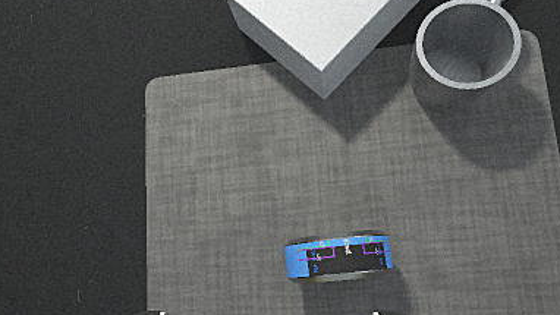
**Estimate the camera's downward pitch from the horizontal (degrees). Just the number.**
76

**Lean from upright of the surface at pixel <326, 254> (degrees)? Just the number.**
79

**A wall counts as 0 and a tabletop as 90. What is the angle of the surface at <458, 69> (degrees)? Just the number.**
90

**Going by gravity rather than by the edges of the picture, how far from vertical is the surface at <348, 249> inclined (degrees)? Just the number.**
78

